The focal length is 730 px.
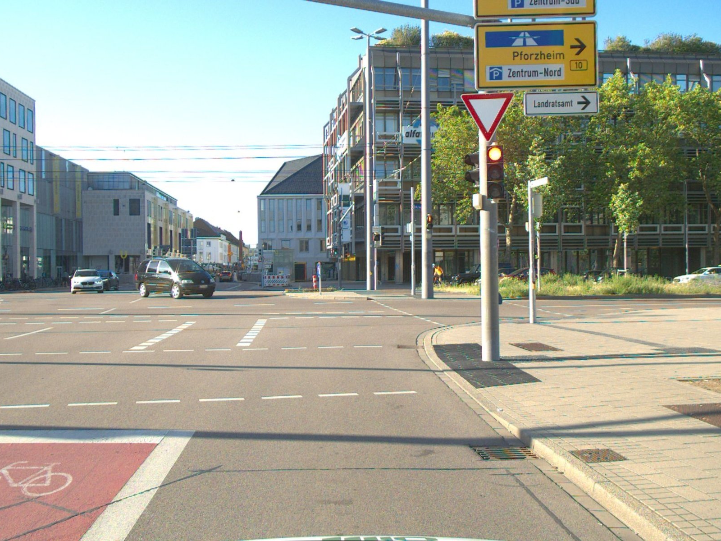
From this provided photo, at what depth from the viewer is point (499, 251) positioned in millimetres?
72258

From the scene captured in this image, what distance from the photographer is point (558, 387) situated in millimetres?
8982

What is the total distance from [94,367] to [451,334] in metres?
7.81

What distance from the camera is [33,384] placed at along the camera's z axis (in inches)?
359

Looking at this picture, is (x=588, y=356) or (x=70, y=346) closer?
(x=588, y=356)

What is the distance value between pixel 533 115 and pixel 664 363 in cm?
404

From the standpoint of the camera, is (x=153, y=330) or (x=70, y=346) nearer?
(x=70, y=346)

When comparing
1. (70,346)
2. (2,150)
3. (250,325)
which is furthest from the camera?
(2,150)

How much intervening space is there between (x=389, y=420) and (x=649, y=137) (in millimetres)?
56784

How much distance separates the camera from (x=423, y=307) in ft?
83.3

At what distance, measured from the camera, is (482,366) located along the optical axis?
36.3 ft

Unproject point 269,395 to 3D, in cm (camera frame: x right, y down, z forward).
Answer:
(-108, 141, 859)

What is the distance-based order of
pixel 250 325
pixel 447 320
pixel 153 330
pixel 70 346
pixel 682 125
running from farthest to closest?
pixel 682 125 > pixel 447 320 > pixel 250 325 > pixel 153 330 > pixel 70 346

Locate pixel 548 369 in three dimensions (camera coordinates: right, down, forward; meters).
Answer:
(2.68, 1.35, 10.47)

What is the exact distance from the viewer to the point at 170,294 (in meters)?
31.3

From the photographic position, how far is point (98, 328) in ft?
58.8

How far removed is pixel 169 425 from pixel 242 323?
485 inches

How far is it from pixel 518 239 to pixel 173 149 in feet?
140

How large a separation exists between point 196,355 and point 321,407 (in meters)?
4.91

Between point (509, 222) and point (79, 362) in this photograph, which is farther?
point (509, 222)

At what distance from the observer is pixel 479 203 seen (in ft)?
225

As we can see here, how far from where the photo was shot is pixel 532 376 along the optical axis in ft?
32.0

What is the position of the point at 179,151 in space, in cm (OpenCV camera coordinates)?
(-844, -530, 3371)
